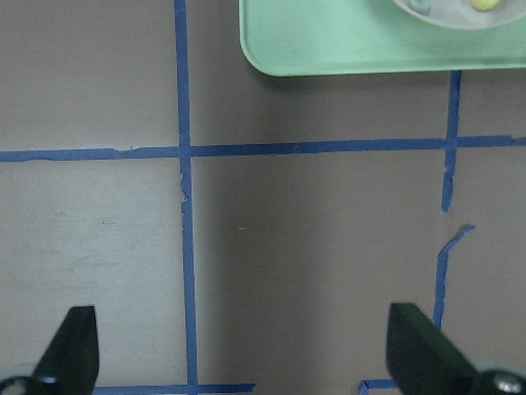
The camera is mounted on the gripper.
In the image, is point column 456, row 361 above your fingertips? no
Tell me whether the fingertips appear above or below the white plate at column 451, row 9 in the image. below
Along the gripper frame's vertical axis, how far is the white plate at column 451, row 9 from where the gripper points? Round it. up by 0.15 metres
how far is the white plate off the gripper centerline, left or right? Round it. right by 0.19 metres
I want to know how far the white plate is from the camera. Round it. about 0.41 metres
